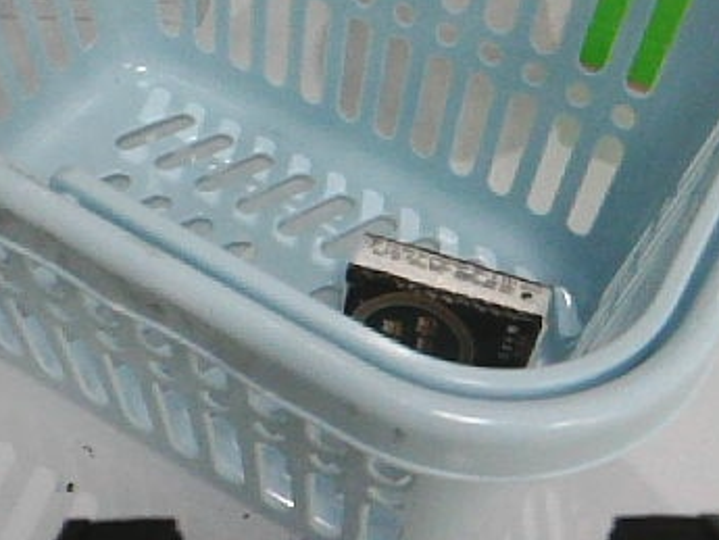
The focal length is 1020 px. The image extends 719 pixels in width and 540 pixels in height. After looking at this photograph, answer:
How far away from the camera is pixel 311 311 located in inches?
8.17

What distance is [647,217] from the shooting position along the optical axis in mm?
386

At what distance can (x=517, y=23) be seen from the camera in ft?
1.258

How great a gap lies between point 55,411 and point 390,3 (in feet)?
0.672

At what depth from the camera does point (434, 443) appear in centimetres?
20.0

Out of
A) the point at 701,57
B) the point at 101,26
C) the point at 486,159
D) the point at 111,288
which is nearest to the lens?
the point at 111,288

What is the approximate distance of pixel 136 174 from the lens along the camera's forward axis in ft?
1.511

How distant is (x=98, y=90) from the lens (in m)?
0.485

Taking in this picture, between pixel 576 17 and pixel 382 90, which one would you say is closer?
pixel 576 17

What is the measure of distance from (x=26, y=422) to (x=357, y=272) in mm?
141

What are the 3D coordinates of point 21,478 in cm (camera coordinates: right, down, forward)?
(-12.5, 7.7, 37.9)

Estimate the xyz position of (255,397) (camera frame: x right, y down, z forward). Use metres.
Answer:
(-0.028, 0.034, 0.277)

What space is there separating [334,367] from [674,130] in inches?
8.47

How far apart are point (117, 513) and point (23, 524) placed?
1.28 inches

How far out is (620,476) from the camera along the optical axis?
15.71 inches

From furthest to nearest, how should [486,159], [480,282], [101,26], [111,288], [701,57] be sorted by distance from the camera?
[101,26], [486,159], [480,282], [701,57], [111,288]

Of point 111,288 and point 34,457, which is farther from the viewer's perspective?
point 34,457

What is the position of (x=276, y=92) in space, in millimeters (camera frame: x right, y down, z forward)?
(-38, -81, 473)

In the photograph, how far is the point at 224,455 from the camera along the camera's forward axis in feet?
1.149

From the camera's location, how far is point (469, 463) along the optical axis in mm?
203

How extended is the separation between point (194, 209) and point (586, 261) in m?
0.170

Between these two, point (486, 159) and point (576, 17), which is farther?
point (486, 159)

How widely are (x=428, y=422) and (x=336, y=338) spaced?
2.5cm
